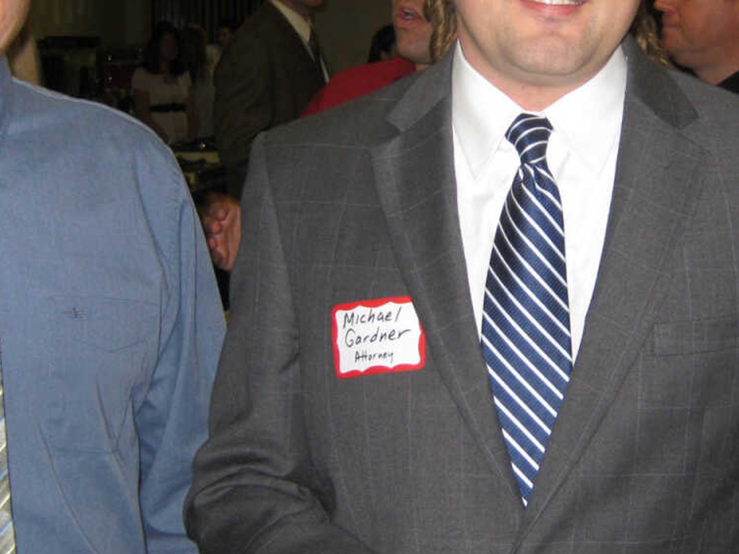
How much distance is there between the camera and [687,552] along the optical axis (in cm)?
125

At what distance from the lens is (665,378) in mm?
1238

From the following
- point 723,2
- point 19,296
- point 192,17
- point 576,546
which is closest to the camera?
point 576,546

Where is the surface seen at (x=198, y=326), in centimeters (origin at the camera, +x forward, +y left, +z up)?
(159, 24, -7)

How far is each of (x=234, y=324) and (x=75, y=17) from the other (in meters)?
10.3

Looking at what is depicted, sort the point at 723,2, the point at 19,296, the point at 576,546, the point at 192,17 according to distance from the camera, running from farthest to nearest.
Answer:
the point at 192,17
the point at 723,2
the point at 19,296
the point at 576,546

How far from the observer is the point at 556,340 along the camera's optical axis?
128cm

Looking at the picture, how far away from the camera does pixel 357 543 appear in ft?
4.29

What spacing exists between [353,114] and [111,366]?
455 millimetres

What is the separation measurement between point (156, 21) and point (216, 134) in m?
8.75

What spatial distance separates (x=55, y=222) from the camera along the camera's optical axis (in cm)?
148

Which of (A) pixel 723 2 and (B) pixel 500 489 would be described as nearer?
(B) pixel 500 489

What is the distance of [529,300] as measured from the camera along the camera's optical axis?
130 cm

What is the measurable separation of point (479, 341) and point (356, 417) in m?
0.18

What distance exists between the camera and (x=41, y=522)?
4.69 feet

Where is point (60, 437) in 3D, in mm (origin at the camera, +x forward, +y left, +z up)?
(1446, 380, -200)

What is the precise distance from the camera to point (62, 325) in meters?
1.46

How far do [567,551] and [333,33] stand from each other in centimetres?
1176

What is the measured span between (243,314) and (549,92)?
0.48m

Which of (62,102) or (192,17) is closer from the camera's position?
(62,102)

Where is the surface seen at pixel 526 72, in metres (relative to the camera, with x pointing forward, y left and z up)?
(1.34, -0.19, 0.25)

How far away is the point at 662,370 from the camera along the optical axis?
1.24 meters

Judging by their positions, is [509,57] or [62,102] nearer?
[509,57]
